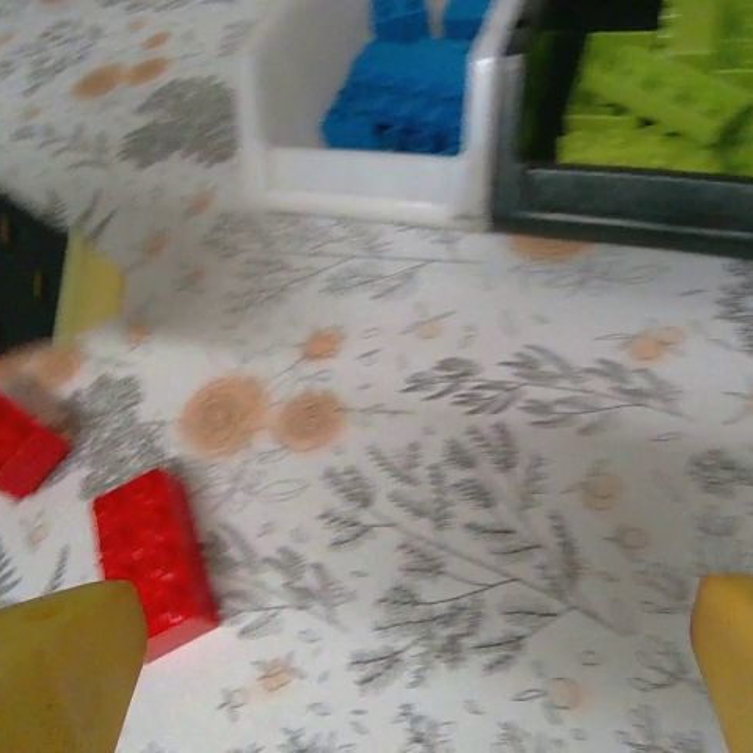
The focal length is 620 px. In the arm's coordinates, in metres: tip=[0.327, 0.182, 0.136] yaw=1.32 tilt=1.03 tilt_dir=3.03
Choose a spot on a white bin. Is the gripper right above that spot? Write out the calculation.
White bin: at (303, 47)
Spot straight below the gripper: (504, 691)
Offset right in the picture ≈ -0.063 m
Offset up in the picture ≈ 0.281 m
Picture right, in the arm's axes = (cos(yaw), sin(yaw)) = (cos(1.32), sin(1.32)) = (0.248, 0.969)
Picture up, in the arm's axes = (-sin(yaw), cos(yaw)) = (-0.969, 0.248)
Move = offset right · picture right + offset up · picture up = -0.063 · (0.248, 0.969) + 0.281 · (-0.969, 0.248) = (-0.288, 0.009) m
New position = tip + move = (0.327, 0.182) + (-0.288, 0.009) = (0.039, 0.191) m
Length of the move = √((-0.288)² + 0.009²) = 0.288 m
Lined up (within 0.02 m)? 0.288 ≥ 0.02, so no
